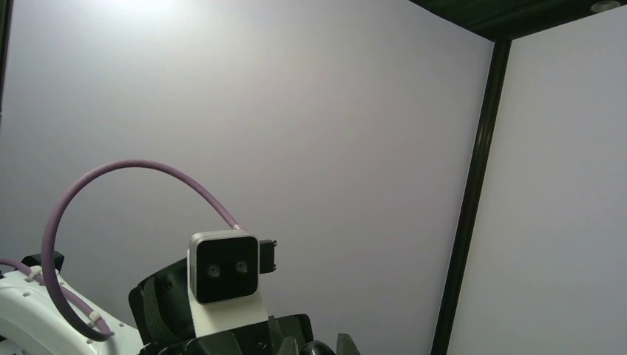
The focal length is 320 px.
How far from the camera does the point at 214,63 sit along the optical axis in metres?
0.613

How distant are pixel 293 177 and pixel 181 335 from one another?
1.564 feet

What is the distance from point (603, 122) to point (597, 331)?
1.288 ft

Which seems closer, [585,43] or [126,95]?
[126,95]

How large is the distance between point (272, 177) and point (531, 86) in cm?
65.3

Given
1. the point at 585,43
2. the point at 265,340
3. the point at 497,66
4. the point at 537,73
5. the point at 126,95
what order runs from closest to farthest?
the point at 265,340, the point at 126,95, the point at 585,43, the point at 537,73, the point at 497,66

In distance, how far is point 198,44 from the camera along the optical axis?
23.64 inches

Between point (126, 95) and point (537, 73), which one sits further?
point (537, 73)

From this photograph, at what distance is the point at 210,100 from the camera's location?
0.618m

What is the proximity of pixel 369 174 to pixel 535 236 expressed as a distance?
390 millimetres

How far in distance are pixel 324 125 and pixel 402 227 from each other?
331 mm

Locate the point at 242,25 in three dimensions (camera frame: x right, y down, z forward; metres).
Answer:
(-0.131, -0.301, 0.625)

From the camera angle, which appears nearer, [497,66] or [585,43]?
[585,43]

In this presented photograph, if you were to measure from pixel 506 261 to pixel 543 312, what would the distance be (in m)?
0.127

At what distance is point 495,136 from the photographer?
83.5cm

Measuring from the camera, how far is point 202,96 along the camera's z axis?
0.613 meters

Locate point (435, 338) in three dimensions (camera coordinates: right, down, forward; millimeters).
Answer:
(352, 448, 892)

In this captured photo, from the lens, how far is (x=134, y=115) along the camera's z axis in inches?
22.65

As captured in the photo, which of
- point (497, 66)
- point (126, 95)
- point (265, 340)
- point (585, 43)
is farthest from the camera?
point (497, 66)

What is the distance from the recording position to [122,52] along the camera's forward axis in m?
0.559

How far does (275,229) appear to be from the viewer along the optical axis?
692mm

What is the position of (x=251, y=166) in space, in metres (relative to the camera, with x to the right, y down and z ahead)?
(-0.119, -0.026, 0.659)

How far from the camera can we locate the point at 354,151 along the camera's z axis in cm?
73.9
